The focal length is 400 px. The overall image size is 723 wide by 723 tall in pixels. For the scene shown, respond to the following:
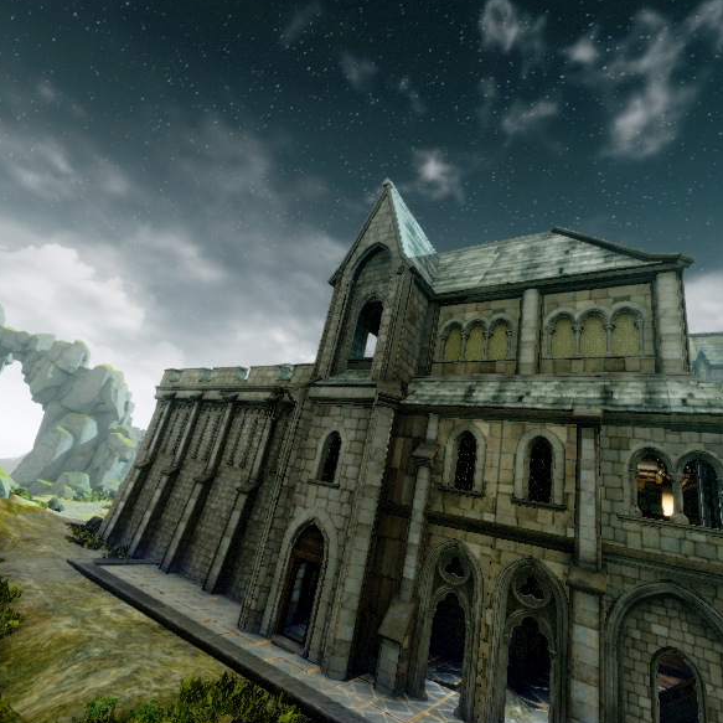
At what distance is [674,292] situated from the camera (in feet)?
41.3

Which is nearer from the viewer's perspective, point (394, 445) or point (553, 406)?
point (553, 406)

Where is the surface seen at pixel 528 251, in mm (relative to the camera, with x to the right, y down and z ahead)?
(8192, -5370, 19190)

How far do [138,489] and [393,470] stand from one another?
700 inches

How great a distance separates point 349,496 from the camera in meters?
13.8

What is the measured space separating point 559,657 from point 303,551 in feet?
26.9

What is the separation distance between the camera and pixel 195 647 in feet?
39.2

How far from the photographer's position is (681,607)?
917 cm

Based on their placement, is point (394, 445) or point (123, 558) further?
point (123, 558)

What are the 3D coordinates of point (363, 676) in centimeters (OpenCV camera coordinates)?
(9, 933, 1179)

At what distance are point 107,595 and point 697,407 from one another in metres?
20.1

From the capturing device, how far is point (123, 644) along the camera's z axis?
11187mm

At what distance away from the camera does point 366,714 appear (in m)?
9.68

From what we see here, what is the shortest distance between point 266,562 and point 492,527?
8.08 meters

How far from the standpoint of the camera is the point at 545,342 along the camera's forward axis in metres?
14.5

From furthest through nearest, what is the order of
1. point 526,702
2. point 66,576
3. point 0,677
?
point 66,576 > point 526,702 > point 0,677

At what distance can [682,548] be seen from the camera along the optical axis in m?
9.32

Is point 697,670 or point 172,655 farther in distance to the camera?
point 172,655

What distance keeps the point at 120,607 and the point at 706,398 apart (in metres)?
19.4

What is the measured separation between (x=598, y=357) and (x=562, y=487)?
15.9 ft

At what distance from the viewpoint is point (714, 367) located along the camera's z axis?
3849cm

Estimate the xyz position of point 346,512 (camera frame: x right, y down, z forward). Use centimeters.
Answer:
(-49, 518, 1359)

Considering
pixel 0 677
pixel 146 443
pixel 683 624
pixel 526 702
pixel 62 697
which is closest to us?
pixel 62 697
